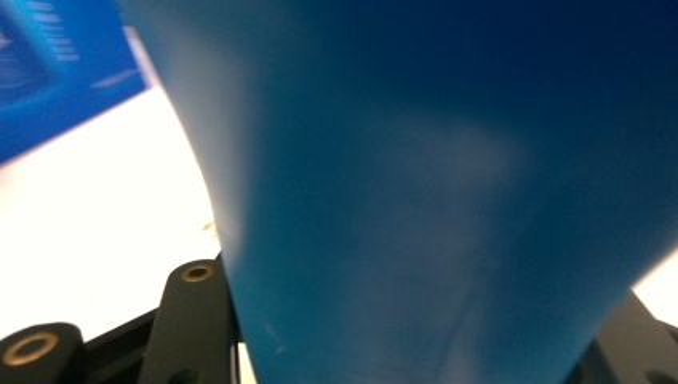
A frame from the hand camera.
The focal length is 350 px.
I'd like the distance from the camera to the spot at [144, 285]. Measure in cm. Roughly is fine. approx. 21 cm
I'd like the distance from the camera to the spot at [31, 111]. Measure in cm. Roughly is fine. approx. 32 cm
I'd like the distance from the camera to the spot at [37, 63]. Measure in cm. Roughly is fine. approx. 31 cm
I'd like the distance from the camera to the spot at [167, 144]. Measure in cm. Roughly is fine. approx. 33 cm
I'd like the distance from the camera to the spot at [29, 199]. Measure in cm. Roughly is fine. approx. 27 cm
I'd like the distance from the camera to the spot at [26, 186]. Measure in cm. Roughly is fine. approx. 29 cm
